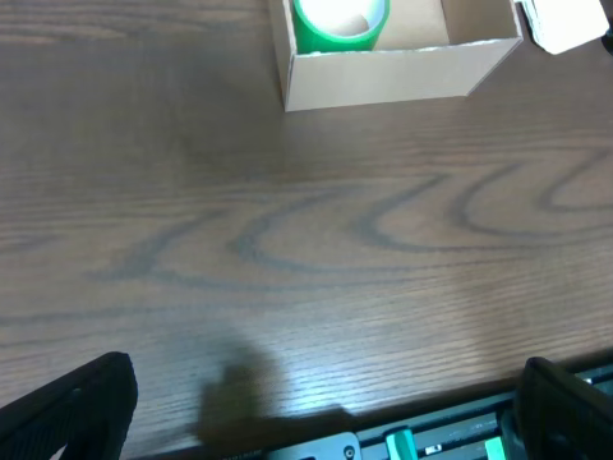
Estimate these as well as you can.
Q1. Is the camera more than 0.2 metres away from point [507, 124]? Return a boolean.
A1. True

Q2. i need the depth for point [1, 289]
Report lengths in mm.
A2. Roughly 349 millimetres

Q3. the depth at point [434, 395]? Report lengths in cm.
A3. Roughly 36.8 centimetres

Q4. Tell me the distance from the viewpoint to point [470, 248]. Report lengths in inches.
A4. Roughly 15.5 inches

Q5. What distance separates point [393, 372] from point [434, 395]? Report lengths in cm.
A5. Roughly 4.3 centimetres

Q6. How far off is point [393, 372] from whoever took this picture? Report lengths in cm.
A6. Roughly 36.8 centimetres

